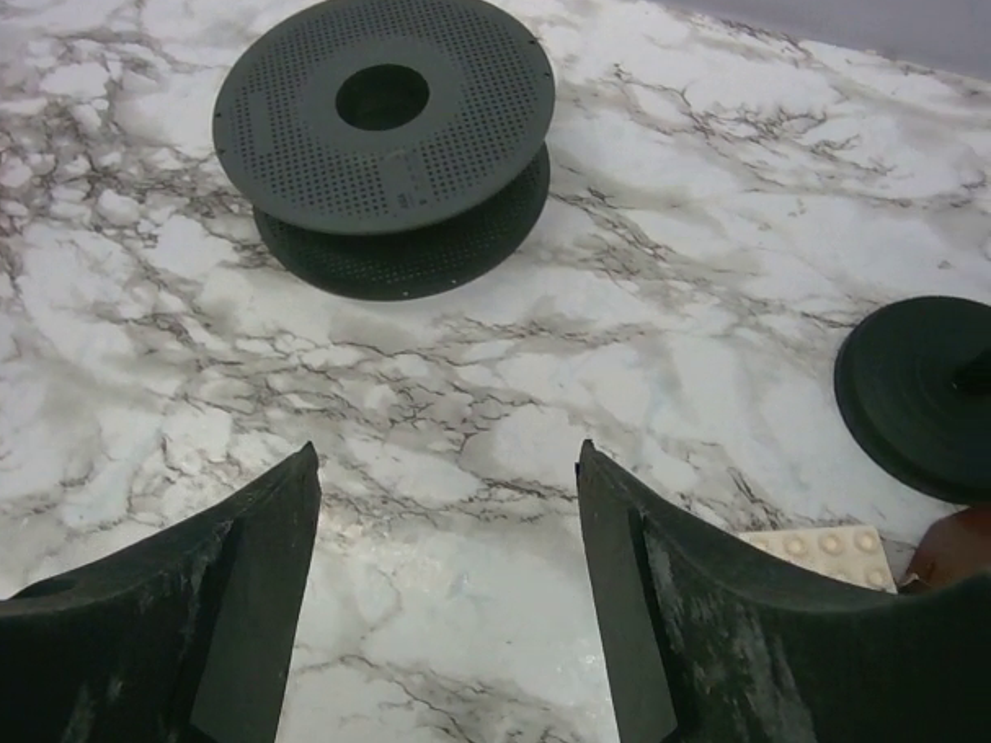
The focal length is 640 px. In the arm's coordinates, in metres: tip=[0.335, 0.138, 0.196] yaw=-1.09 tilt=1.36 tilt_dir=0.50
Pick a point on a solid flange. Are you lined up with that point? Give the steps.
Solid flange: pixel (913, 389)
Going straight down, the gripper lands at: (482, 602)
Gap right in the picture ~ 0.223 m
Gap up in the picture ~ 0.097 m
Picture right, in the arm's axes = (cos(yaw), sin(yaw)) = (cos(-1.09), sin(-1.09)) = (0.462, -0.887)
Picture up, in the arm's axes = (-sin(yaw), cos(yaw)) = (0.887, 0.462)
Move = gap right * picture right + gap up * picture up = 0.223 * (0.462, -0.887) + 0.097 * (0.887, 0.462) = (0.189, -0.153) m
Goal = tip + move = (0.335, 0.138) + (0.189, -0.153) = (0.524, -0.015) m
Length of the move = sqrt(0.189**2 + (-0.153)**2) = 0.243 m
Lined up (within 0.02 m)? 0.243 >= 0.02, so no
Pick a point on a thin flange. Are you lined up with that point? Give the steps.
Thin flange: pixel (325, 175)
Going straight down, the gripper lands at: (482, 602)
Gap right in the picture ~ -0.079 m
Gap up in the picture ~ 0.210 m
Picture right, in the arm's axes = (cos(yaw), sin(yaw)) = (cos(-1.09), sin(-1.09)) = (0.462, -0.887)
Picture up, in the arm's axes = (-sin(yaw), cos(yaw)) = (0.887, 0.462)
Move = gap right * picture right + gap up * picture up = -0.079 * (0.462, -0.887) + 0.210 * (0.887, 0.462) = (0.150, 0.167) m
Goal = tip + move = (0.335, 0.138) + (0.150, 0.167) = (0.485, 0.305) m
Length of the move = sqrt(0.150**2 + 0.167**2) = 0.224 m
Lined up (within 0.02 m)? 0.224 >= 0.02, so no
